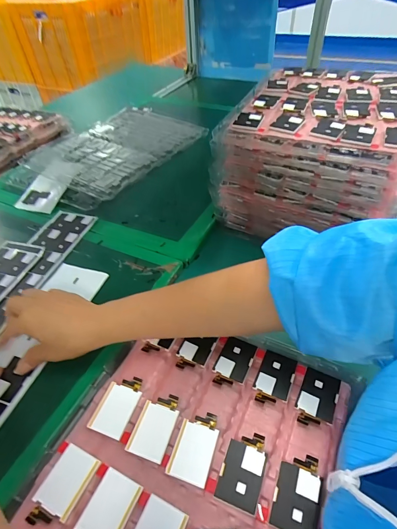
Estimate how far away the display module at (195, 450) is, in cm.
28.1
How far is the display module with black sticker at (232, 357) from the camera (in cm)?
33.5
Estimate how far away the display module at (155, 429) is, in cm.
29.4
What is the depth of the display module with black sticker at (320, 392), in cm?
30.4
